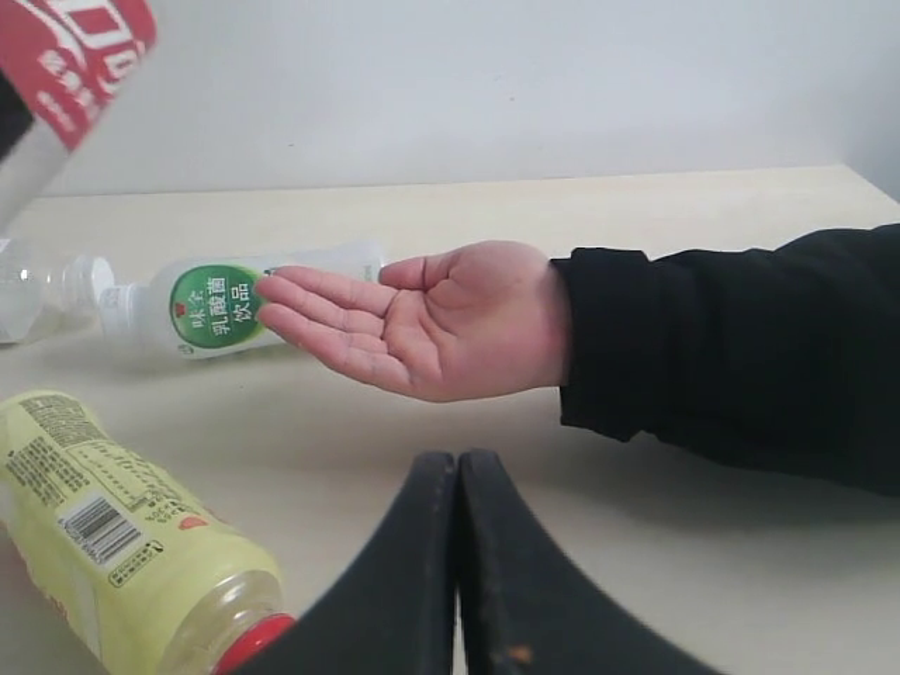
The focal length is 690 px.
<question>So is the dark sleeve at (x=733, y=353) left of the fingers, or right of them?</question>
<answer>Right</answer>
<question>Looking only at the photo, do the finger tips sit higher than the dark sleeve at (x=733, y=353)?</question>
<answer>No</answer>
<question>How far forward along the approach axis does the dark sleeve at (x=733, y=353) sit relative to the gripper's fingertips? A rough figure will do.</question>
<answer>Around 0.16 meters</answer>
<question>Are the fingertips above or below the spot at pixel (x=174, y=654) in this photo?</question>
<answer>Above</answer>
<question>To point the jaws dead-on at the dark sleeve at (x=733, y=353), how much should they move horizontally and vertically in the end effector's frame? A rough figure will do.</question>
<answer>Right by 0.12 meters, then down by 0.04 meters</answer>
